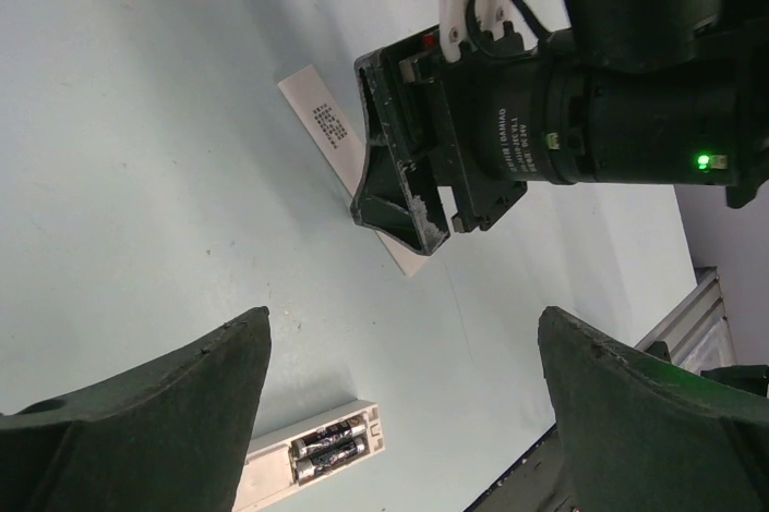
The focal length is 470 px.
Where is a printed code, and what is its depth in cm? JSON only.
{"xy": [331, 125], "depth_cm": 30.5}
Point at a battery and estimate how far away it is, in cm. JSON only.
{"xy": [347, 429], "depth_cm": 26.8}
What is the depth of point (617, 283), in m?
0.51
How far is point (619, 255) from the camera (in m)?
0.52
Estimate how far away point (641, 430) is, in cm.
8.3
